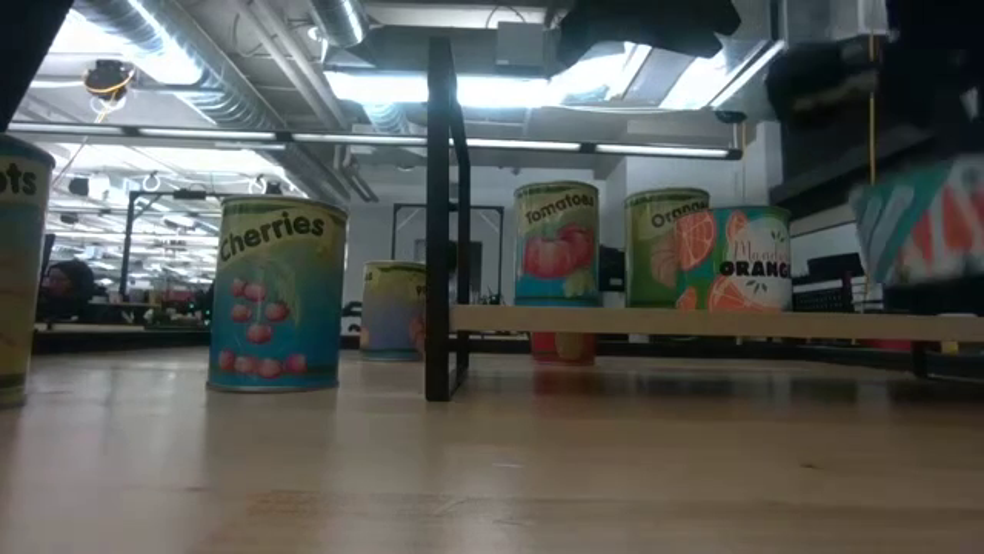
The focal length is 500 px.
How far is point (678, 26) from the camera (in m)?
0.304
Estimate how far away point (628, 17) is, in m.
0.308
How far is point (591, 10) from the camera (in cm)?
32.1
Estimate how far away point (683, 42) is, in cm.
30.2
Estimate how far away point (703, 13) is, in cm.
27.4
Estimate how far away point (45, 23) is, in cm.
37.7
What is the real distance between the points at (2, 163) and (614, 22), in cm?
45.7
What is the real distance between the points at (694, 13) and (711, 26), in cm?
1.4
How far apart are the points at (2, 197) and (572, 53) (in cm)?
45.2
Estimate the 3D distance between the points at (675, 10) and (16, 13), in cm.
45.2
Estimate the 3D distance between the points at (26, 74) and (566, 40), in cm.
40.7
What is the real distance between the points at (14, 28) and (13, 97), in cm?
5.1
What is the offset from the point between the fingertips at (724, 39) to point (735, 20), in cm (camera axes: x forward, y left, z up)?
-1.3, 0.0, 0.4
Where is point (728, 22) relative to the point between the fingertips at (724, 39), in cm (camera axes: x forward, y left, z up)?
-1.4, 0.5, 0.3
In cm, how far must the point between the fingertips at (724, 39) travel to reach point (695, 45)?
1.6
